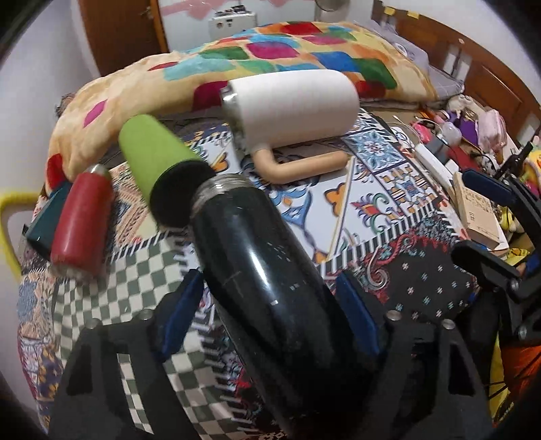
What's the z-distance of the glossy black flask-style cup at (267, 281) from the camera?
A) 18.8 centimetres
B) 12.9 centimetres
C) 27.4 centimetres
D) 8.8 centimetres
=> D) 8.8 centimetres
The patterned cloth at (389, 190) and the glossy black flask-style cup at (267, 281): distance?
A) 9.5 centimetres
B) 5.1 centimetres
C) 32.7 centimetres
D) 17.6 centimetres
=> D) 17.6 centimetres
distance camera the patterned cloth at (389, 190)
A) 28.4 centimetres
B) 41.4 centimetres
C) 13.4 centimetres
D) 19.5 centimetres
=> D) 19.5 centimetres
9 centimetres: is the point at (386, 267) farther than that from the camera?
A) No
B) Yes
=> B) Yes
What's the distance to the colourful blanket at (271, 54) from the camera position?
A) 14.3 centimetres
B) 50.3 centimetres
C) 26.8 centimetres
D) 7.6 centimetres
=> B) 50.3 centimetres
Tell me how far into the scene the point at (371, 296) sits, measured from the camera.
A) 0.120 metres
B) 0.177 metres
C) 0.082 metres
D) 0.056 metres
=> C) 0.082 metres
